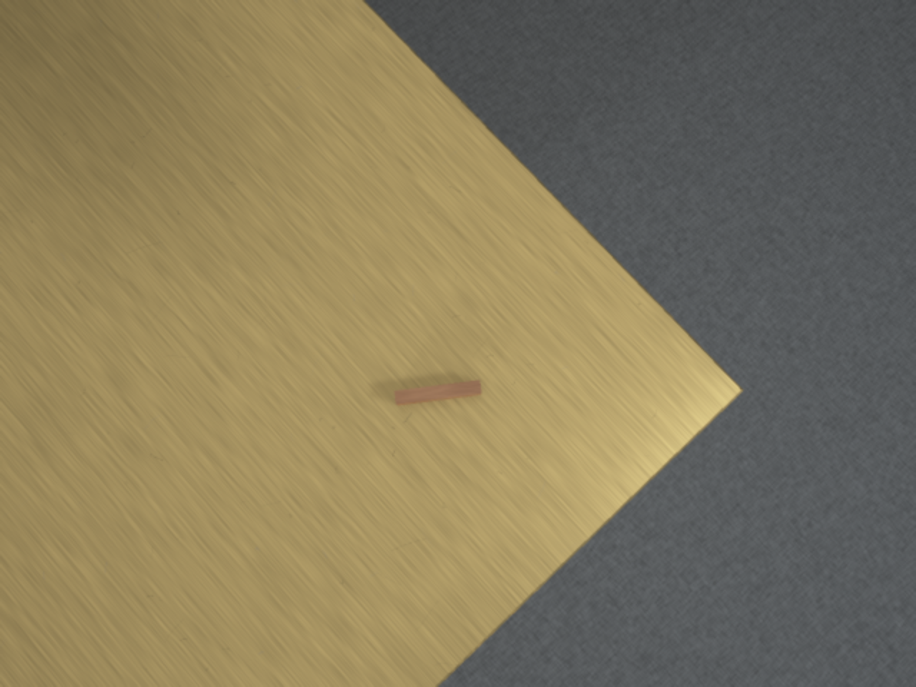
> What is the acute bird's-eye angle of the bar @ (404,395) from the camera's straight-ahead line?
82°
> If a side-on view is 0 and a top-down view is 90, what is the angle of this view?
83°
